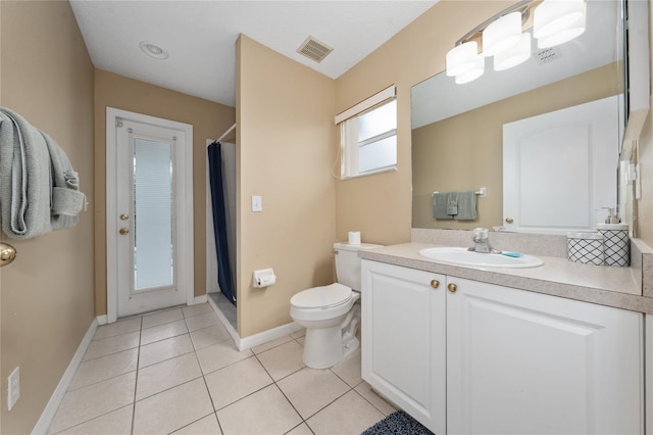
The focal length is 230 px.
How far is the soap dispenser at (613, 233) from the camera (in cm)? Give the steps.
Endpoints: (610, 207), (617, 266)
True size ≈ 21.9 cm
Size in pixels = sqrt((617 - 610)^2 + (266 - 207)^2) = 59 px
Distance = focal length * true size / size in pixels = 230 * 21.9 / 59 = 85.4 cm
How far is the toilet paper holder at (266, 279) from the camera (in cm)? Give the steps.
Endpoints: (252, 277), (276, 277)
True size ≈ 18.7 cm
Size in pixels = 276 - 252 = 24 px
Distance = focal length * true size / size in pixels = 230 * 18.7 / 24 = 179.2 cm
